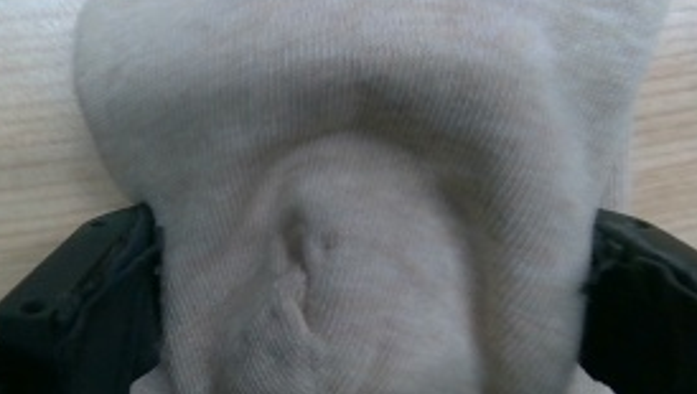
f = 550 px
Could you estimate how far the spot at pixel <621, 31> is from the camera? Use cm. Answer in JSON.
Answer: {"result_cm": 8.1}
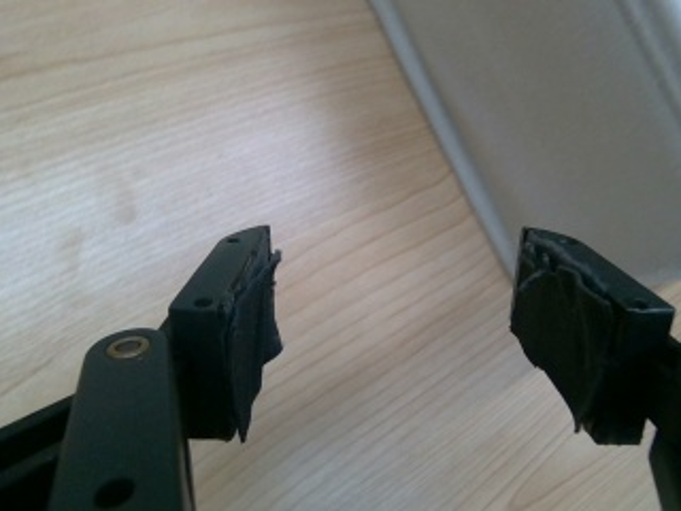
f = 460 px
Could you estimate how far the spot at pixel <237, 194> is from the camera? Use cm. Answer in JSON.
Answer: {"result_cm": 16.6}
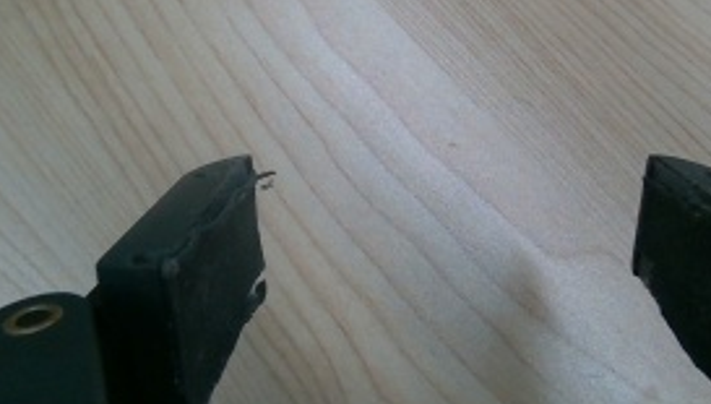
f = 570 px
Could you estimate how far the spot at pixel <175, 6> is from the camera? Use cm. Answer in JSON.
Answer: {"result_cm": 16.8}
